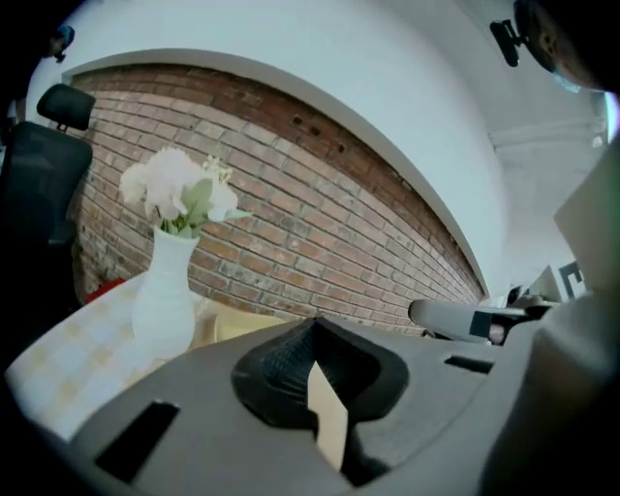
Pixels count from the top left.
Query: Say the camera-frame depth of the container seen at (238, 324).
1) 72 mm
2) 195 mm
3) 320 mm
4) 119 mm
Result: 3
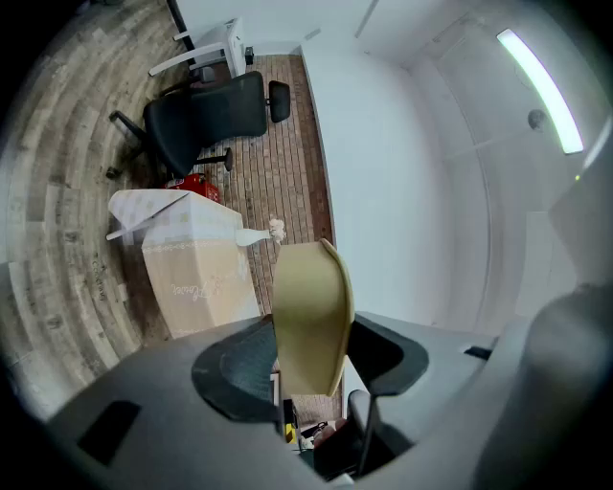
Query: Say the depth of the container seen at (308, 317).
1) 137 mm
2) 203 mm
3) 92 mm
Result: 3
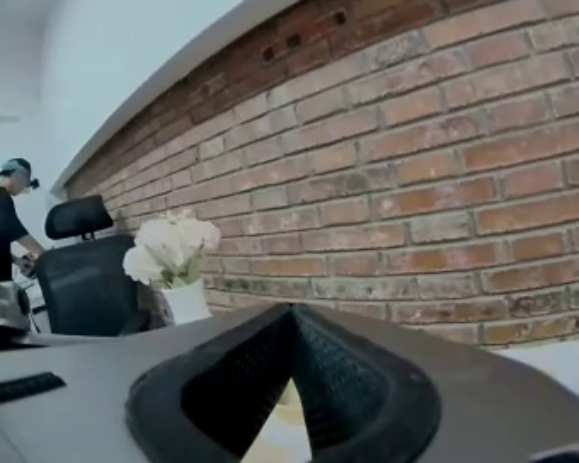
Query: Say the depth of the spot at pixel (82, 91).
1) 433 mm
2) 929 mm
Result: 2
